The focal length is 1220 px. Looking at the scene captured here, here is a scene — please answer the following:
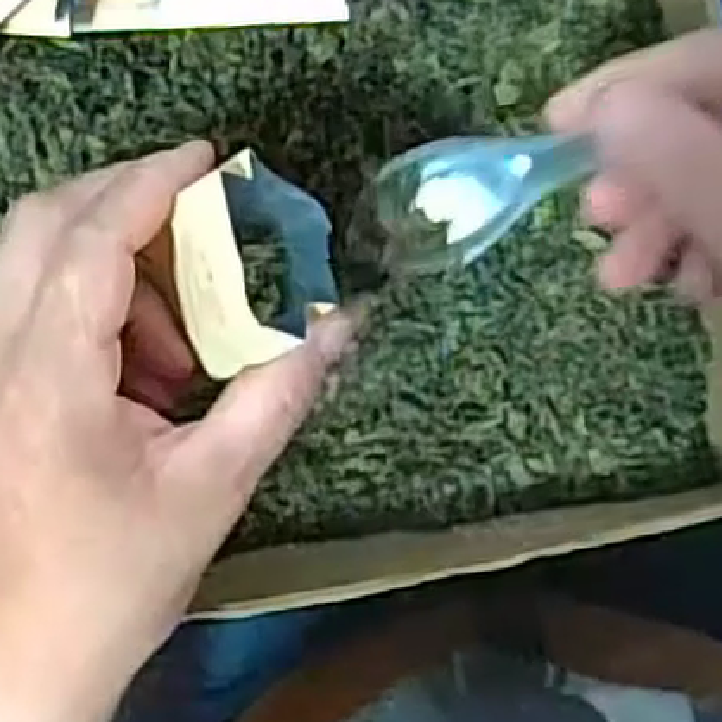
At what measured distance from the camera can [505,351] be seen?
0.432 m

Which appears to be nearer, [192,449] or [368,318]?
[192,449]

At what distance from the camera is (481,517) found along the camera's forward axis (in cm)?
41.0

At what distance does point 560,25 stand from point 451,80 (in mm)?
41

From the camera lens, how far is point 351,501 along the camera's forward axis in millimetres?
418

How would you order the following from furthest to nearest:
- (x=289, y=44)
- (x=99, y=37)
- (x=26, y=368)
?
(x=289, y=44), (x=99, y=37), (x=26, y=368)

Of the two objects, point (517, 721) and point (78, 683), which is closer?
point (78, 683)

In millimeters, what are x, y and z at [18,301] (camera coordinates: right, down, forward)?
(-86, -15, 301)

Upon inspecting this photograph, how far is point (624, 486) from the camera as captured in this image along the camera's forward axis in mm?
420

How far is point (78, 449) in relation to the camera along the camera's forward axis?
29.2 cm

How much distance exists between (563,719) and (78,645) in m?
0.143

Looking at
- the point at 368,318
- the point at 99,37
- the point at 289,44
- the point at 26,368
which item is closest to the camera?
the point at 26,368

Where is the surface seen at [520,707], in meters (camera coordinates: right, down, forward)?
(0.046, 0.101, 0.381)

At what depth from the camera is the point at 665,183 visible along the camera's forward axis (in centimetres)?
30.8

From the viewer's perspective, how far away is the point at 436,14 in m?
0.423

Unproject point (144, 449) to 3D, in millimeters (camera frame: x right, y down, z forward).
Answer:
(-55, 23, 310)

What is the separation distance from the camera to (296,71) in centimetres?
41.1

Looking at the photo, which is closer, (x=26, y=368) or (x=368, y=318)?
(x=26, y=368)

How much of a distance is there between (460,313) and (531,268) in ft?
0.096

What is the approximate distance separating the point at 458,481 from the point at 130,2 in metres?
0.188

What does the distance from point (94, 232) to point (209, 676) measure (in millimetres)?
237

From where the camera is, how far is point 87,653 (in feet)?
1.014

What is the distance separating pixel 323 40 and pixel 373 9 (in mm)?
21
